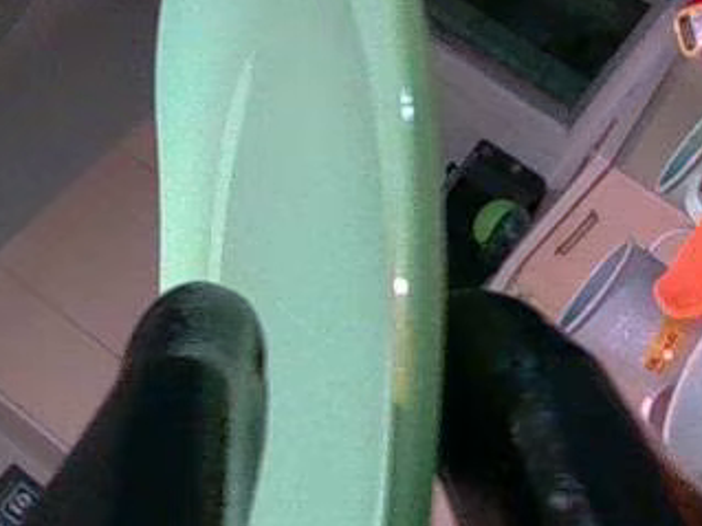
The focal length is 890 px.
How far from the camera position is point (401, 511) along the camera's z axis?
7.2 centimetres

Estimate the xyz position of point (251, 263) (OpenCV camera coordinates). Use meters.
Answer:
(-0.021, 0.000, 0.184)

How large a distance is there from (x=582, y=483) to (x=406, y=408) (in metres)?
0.015

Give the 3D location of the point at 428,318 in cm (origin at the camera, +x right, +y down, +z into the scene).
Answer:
(0.6, 0.5, 7.4)

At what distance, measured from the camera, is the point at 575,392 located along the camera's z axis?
0.237 ft

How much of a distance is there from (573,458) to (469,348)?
0.053 feet

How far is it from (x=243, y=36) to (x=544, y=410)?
134mm

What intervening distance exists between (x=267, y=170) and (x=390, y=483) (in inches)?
4.55

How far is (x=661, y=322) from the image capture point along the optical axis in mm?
547

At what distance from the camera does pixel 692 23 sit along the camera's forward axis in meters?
0.679

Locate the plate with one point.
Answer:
(304, 174)

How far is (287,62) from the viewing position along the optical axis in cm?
16.8

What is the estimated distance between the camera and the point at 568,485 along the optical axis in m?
0.064

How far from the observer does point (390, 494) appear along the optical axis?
7.3cm

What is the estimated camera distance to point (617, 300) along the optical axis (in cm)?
56.2
